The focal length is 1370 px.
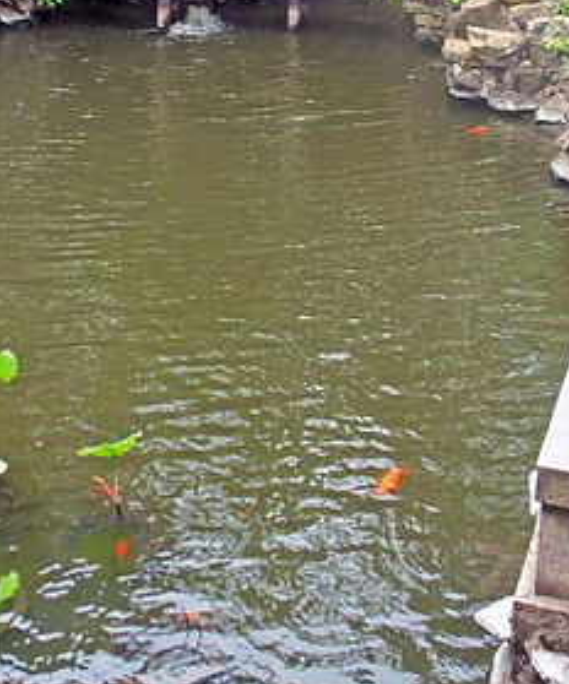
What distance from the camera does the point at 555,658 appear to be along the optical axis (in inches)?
198

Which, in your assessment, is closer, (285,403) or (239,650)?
(239,650)

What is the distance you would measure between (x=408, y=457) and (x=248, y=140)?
6.51 meters

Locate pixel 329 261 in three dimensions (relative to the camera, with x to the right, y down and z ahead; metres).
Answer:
(0.33, -0.60, 10.11)

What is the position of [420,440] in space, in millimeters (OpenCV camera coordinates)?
(737, 526, 7519)

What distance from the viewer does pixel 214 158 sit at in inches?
497

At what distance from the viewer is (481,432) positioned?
7601 mm

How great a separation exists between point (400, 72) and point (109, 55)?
12.1 feet

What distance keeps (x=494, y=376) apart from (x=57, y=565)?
10.2 feet

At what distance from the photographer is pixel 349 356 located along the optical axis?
27.9 feet

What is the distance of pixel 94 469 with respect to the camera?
281 inches

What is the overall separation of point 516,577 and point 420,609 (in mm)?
498

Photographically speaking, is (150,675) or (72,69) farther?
(72,69)

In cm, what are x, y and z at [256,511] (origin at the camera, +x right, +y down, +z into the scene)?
(-14, 82, 681)

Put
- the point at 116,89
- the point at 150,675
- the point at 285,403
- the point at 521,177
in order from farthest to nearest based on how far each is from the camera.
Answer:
1. the point at 116,89
2. the point at 521,177
3. the point at 285,403
4. the point at 150,675

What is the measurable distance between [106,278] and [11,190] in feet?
7.49

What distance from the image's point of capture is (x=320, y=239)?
1055 cm

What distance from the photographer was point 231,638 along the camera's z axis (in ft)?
19.3

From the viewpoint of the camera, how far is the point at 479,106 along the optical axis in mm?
14862

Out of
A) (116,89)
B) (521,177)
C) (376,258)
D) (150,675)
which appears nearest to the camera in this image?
(150,675)

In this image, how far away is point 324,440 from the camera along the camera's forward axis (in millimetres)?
7490

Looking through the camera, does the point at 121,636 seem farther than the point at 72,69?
No

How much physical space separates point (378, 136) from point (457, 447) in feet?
21.9
